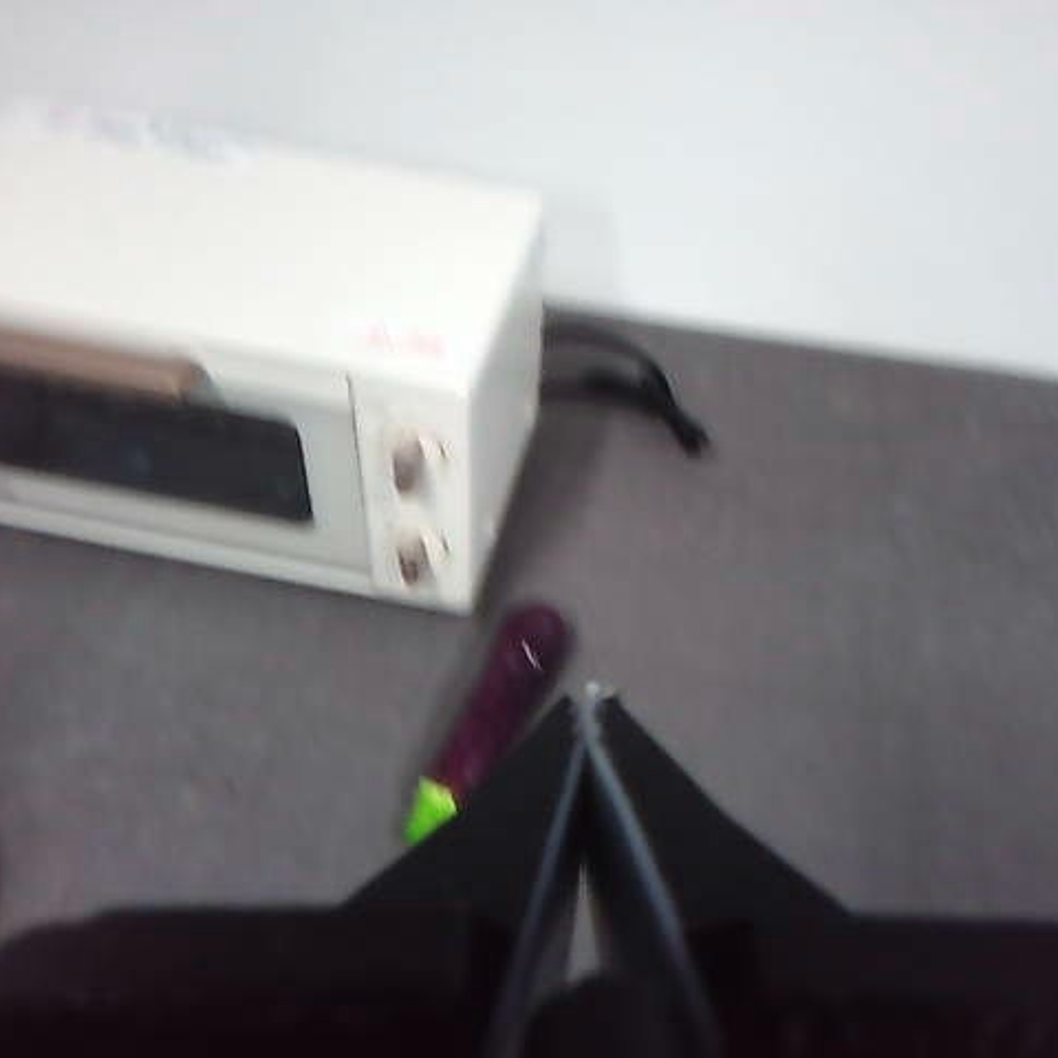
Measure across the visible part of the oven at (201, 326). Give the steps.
Physical size ≈ 27.1 cm
Opposite edges: (158, 555), (236, 143)
Size in pixels = √((236 − 158)² + (555 − 143)²) = 419 px
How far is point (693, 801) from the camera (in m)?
0.100
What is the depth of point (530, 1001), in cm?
8.5
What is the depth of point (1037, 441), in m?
0.871
